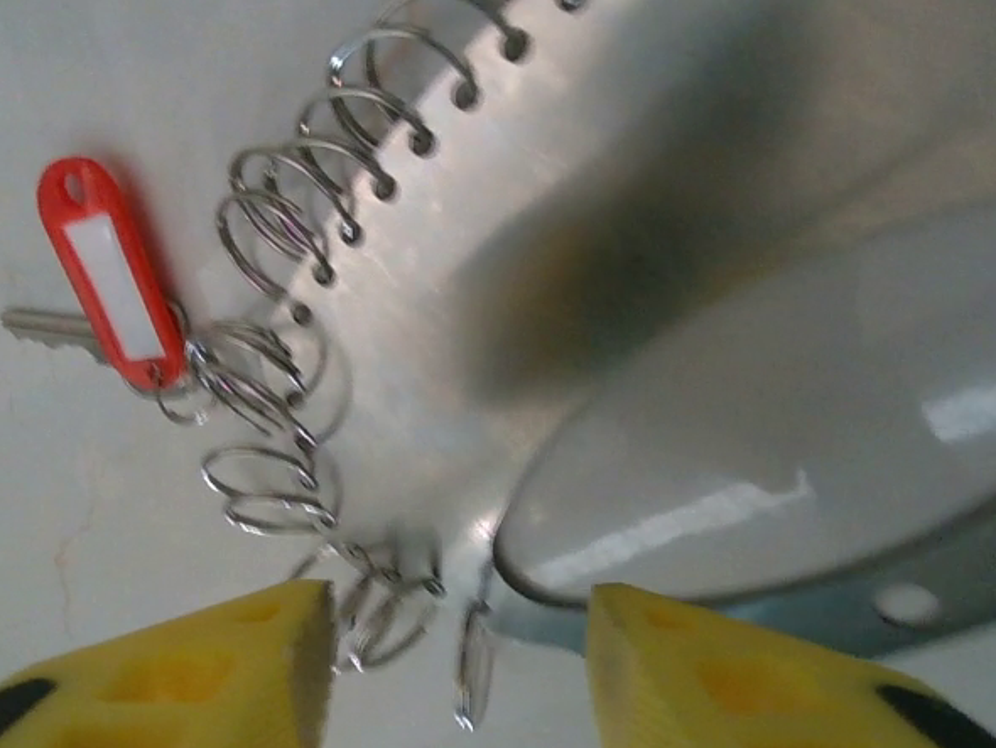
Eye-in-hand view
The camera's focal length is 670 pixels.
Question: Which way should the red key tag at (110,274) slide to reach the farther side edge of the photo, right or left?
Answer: right

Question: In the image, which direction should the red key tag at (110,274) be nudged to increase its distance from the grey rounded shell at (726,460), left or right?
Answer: left

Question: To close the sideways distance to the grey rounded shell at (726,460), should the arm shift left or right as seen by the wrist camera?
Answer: right

